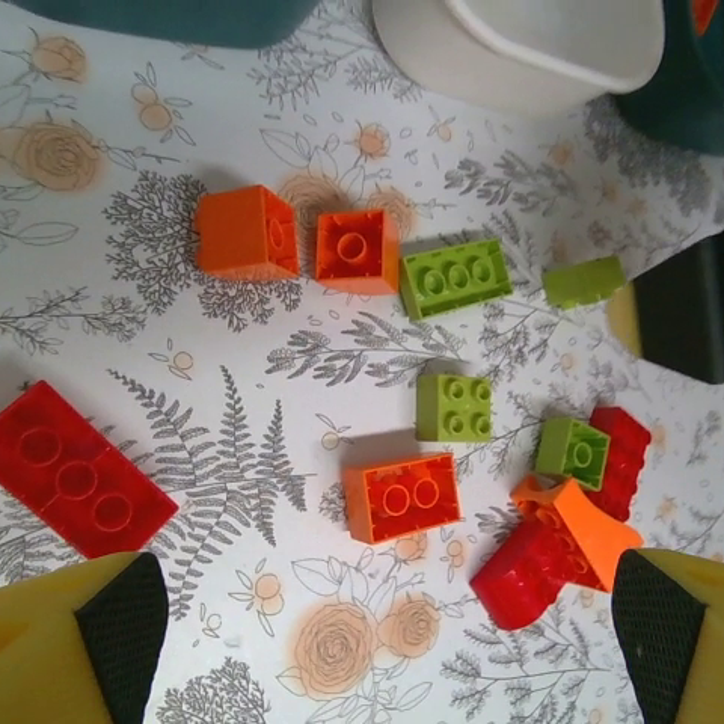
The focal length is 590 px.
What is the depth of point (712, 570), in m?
0.080
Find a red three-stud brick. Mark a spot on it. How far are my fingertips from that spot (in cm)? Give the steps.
Where the fingertips would meet: at (389, 578), depth ≈ 9.4 cm
Red three-stud brick: at (68, 468), depth ≈ 19.3 cm
Ahead = object depth − fingertip depth = 19.3 − 9.4 = 9.9 cm
Right of the fingertips ≈ -10.4 cm
Down from the fingertips ≈ 0.1 cm
Total distance = √(ahead² + right² + down²) = √(9.9² + (-10.4)² + 0.1²) = 14.4 cm
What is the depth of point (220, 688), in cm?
23.1
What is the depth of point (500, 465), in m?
0.314
